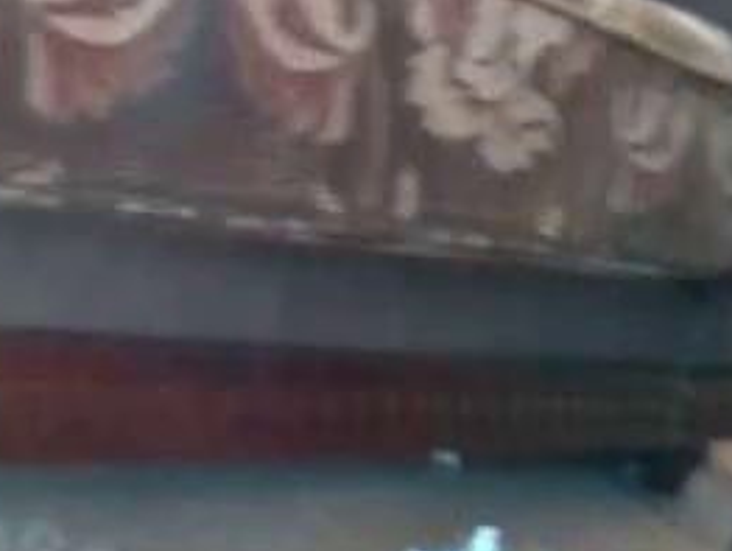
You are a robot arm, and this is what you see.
i need the depth for the surface at [685, 440]
Give it in inches. Round it.
=> ~53 inches
Distance of the surface at [185, 60] from the lens? Give it in inches. Round it.
=> ~24 inches
Estimate the camera's range to the surface at [406, 116]. Give it in inches. Round it.
=> ~29 inches
Need the camera-distance difference: the surface at [730, 423] minus the surface at [604, 437]. Give it in inches. Round it.
=> ~8 inches
Compare the depth of the surface at [68, 152] and the surface at [423, 502]; which is closer to the camera?
=> the surface at [68, 152]
How long would a straight line from the surface at [730, 423] to the surface at [685, 440] be? Give it in inches. Round it.
=> ~4 inches
